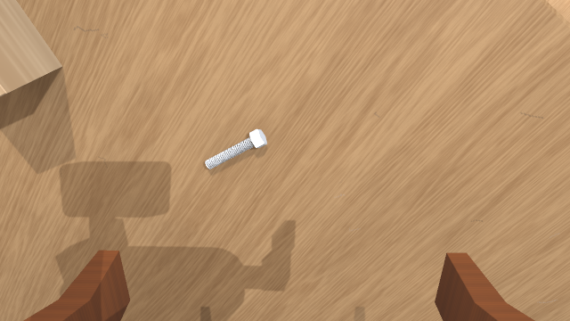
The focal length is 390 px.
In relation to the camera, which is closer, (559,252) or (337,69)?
(337,69)

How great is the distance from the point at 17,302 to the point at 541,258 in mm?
380

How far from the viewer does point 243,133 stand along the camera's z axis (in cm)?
22.2

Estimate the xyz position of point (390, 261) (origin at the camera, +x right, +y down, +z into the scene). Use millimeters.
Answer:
(72, 69, 263)

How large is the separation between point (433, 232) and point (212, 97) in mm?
162

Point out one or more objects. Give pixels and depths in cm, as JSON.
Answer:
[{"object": "bolt", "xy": [238, 149], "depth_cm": 21.9}]

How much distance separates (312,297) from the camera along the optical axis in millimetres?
283

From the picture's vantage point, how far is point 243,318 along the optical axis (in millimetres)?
297

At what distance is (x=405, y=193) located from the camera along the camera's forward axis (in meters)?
0.24

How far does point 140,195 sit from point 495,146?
0.21m

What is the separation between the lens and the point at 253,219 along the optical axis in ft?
0.82

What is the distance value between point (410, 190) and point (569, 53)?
106mm

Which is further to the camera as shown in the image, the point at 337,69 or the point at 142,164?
the point at 142,164

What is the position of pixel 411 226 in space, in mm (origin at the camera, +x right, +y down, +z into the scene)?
(81, 43, 249)

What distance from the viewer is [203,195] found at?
0.800 ft

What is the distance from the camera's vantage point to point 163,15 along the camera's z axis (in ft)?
0.63

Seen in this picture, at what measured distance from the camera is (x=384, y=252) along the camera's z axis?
0.852 feet

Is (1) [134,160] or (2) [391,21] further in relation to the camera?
(1) [134,160]
